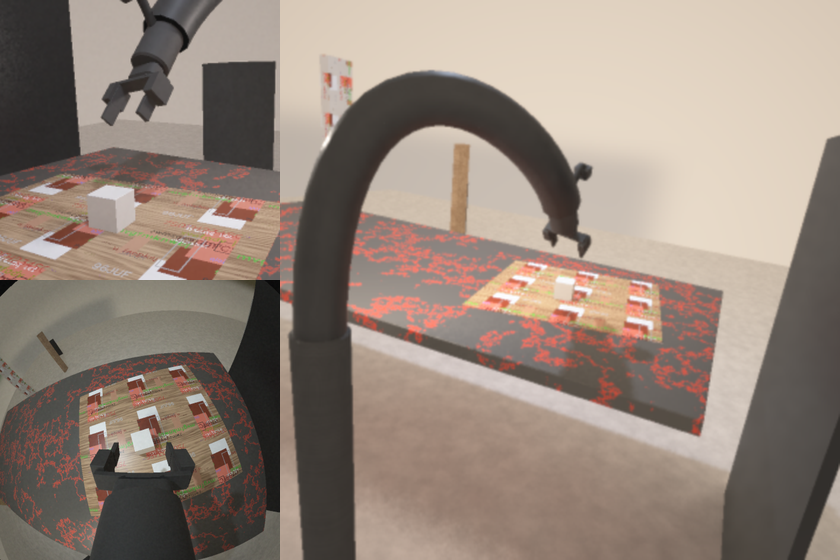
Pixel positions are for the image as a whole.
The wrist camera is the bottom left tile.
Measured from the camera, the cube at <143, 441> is 25.6 cm away.
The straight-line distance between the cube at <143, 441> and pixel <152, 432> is 5.9 cm.
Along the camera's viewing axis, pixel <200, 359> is 41.1 cm out.
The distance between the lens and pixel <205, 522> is 17.9 cm.
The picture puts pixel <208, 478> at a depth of 22.9 cm.
